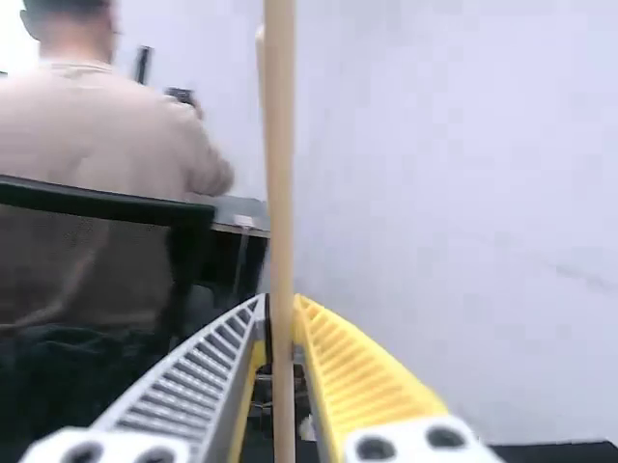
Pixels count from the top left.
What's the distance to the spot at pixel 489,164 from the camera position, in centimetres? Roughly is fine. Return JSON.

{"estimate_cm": 101}

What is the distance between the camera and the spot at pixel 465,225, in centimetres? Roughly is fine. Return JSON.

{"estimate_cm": 105}

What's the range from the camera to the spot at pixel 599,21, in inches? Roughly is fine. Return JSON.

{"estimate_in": 32}

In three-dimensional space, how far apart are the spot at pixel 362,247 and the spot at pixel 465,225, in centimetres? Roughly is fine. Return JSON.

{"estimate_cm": 42}

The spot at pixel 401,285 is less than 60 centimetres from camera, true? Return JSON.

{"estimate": false}

